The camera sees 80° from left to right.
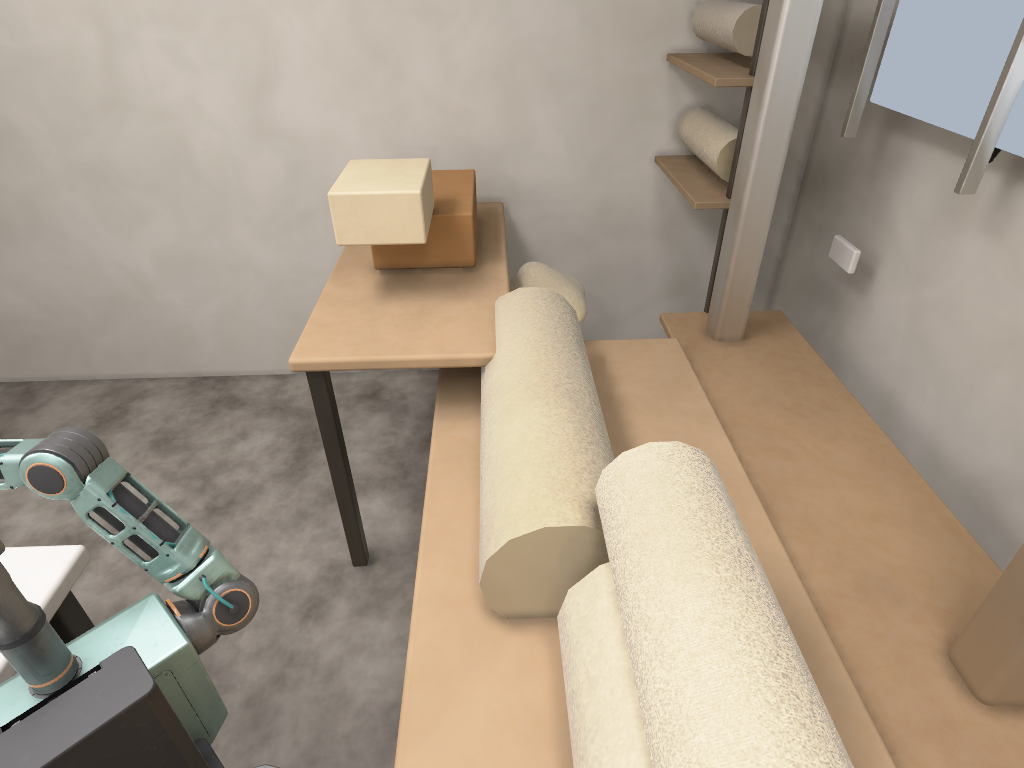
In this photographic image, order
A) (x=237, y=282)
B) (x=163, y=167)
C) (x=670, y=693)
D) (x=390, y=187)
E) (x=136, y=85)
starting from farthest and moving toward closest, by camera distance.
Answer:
(x=237, y=282), (x=163, y=167), (x=136, y=85), (x=390, y=187), (x=670, y=693)

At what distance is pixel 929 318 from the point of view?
7.184ft

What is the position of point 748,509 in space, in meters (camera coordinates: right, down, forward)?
(0.650, 0.345, 1.675)

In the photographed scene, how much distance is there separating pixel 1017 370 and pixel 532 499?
5.201ft

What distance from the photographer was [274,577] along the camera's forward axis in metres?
2.412

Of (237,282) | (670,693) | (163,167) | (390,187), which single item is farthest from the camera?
(237,282)

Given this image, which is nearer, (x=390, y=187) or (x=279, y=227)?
(x=390, y=187)

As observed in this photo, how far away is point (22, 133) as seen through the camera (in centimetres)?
280.8

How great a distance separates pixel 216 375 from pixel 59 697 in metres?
3.065

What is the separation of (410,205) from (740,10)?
4.568 feet

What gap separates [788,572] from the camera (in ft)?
4.929

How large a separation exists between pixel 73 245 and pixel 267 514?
178.5 cm

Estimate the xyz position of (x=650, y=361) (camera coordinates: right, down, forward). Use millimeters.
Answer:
(522, -85, 2297)

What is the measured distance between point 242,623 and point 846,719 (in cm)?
118.0

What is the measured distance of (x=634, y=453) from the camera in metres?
1.206

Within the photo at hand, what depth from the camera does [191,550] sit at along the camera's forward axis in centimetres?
106.1

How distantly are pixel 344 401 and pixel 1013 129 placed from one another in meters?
2.969

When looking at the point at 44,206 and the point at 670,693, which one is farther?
the point at 44,206

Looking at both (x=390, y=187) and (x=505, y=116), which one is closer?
(x=390, y=187)

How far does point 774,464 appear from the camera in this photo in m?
1.896

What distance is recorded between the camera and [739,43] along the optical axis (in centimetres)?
220.6

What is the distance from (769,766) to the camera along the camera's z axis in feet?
2.372

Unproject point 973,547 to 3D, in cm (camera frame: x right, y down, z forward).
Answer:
(122.8, 43.5, 162.3)
